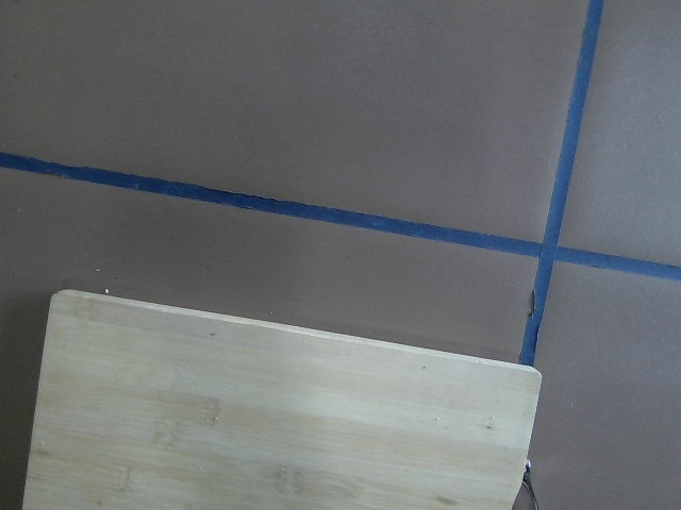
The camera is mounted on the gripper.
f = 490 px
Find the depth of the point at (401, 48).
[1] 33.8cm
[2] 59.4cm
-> [1]
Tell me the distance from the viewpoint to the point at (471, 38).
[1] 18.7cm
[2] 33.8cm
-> [2]
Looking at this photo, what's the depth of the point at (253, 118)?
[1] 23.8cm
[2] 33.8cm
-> [2]
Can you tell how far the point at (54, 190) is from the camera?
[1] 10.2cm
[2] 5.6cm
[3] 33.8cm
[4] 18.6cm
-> [3]
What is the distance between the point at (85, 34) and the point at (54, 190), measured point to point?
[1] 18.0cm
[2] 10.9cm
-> [2]
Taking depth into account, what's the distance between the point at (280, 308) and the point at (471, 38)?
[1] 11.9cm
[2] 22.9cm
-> [2]
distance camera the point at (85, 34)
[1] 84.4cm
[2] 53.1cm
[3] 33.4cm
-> [3]
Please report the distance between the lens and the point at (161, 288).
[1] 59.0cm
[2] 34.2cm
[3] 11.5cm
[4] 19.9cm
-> [2]
